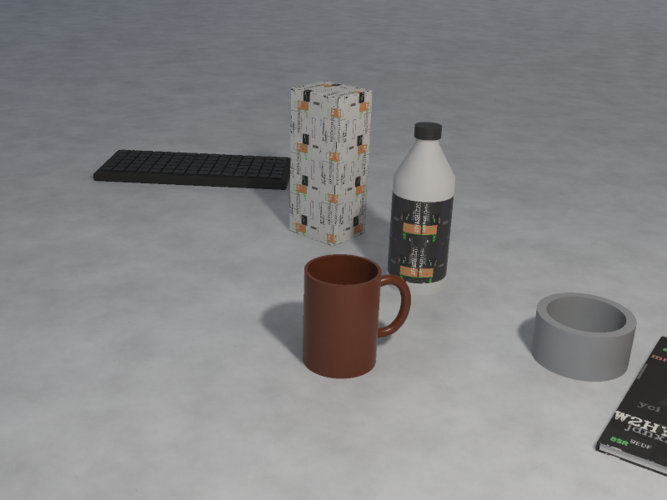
Give me the direct distance from the bottle at (422, 214) to the keyboard at (196, 169). Give it in cm.
Answer: 50.8 cm
Give me the range from the camera to the keyboard at (196, 169). Give it in cm.
Answer: 128.6 cm
Checking: how far is the mug at (346, 314) from the spot at pixel (361, 207)? Give it in cm.
Answer: 36.3 cm
Find the distance between the spot at pixel (127, 176) and the camera. Give it in cm.
Answer: 126.4 cm
